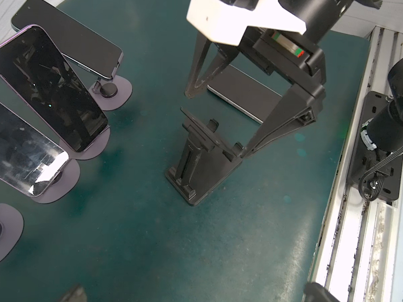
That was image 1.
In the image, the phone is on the left.
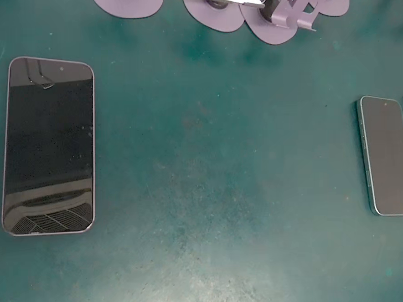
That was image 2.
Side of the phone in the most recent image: left.
